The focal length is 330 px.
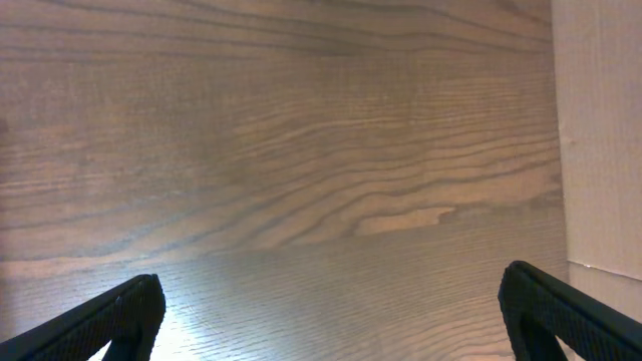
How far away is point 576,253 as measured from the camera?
40.7 centimetres

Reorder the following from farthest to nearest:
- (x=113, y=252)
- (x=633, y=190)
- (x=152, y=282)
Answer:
(x=633, y=190) > (x=113, y=252) > (x=152, y=282)

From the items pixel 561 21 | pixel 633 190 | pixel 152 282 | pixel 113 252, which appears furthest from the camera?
pixel 561 21

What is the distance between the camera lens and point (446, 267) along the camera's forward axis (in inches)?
14.81

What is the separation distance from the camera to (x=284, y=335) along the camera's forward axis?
0.337m

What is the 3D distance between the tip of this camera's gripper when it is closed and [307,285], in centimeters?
25.9

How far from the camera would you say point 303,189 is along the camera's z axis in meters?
0.340

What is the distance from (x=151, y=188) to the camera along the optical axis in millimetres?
309

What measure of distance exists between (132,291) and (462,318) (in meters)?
0.396

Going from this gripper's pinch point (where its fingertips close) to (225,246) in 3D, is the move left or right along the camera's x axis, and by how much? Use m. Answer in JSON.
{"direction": "left", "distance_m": 0.092}

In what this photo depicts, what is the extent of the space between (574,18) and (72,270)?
603 millimetres

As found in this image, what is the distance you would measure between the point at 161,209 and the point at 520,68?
1.441ft

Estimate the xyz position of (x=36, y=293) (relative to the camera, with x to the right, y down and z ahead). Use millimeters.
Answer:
(-253, 103, 290)

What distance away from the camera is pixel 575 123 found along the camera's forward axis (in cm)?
39.2

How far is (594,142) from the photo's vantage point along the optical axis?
1.233 feet

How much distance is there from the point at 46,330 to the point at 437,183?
36.5cm

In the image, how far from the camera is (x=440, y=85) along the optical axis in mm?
372

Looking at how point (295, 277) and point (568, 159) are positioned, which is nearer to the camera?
point (295, 277)

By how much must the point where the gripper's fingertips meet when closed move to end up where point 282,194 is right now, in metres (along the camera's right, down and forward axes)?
(-0.036, -0.020, 0.240)

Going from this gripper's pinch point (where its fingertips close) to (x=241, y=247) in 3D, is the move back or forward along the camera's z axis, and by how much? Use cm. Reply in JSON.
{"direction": "forward", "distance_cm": 23.2}

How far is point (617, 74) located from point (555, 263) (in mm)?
229

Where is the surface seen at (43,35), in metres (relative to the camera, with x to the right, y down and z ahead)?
(-0.246, -0.129, 0.290)

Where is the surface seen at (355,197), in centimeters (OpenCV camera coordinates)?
(4.0, 1.9, 35.2)

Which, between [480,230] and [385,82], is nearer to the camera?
[385,82]

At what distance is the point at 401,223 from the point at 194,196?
0.222 meters

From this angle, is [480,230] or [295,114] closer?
[295,114]

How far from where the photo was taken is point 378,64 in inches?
14.01
